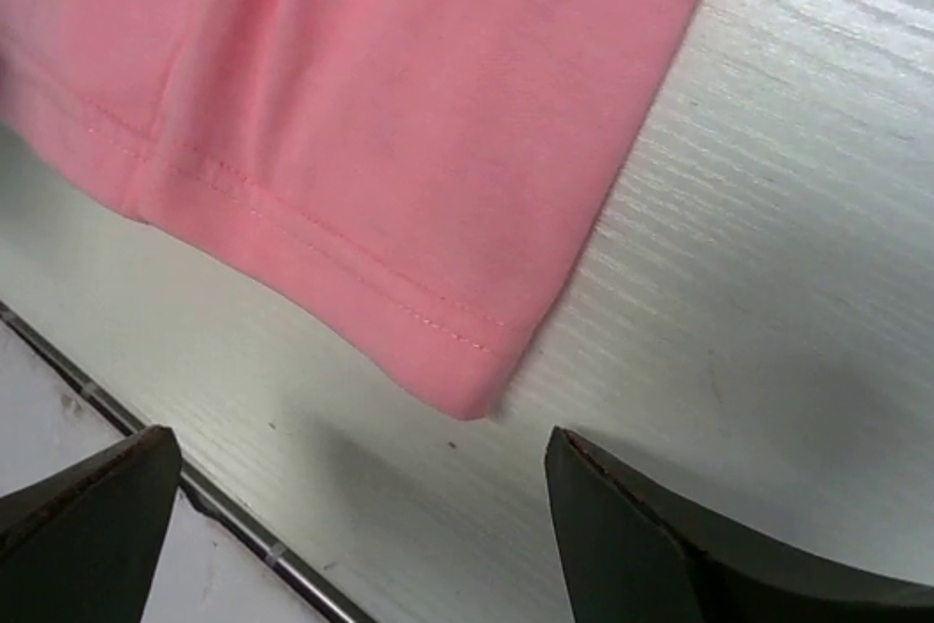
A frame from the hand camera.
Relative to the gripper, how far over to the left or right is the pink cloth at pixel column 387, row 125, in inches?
0.2 to the right
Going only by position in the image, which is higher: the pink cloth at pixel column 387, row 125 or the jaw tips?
The pink cloth at pixel column 387, row 125
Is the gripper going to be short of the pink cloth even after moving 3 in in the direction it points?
No
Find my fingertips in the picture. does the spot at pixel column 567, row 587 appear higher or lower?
Lower
